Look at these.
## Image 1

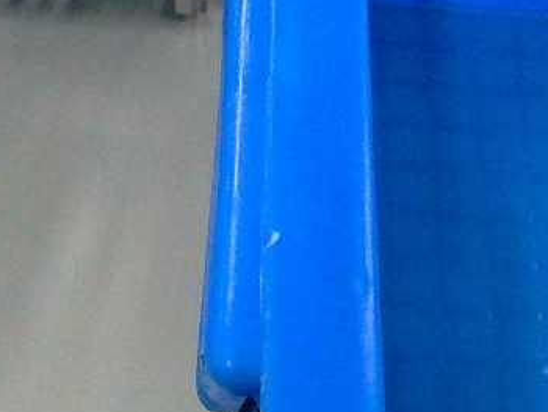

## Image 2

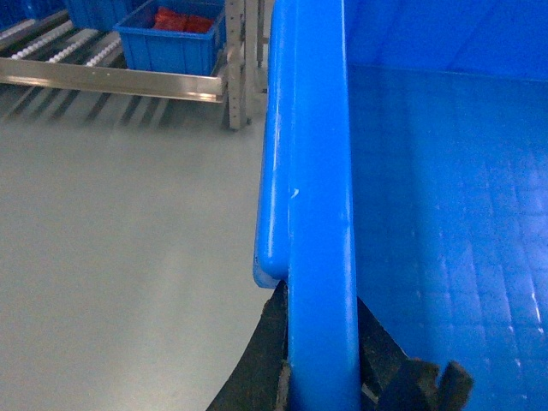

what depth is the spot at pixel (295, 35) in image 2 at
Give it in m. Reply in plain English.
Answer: 0.093 m.
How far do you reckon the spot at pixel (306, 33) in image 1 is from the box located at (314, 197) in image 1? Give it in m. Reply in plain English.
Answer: Somewhere around 0.025 m.
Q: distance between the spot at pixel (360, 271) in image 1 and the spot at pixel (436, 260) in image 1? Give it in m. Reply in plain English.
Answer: Roughly 0.190 m in a straight line.
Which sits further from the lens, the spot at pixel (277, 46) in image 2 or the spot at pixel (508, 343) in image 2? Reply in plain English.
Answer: That would be the spot at pixel (508, 343) in image 2.
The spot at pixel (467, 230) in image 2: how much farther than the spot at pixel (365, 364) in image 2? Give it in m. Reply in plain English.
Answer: I'd say 0.176 m.
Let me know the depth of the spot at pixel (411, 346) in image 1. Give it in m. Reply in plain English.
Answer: Looks like 0.248 m.
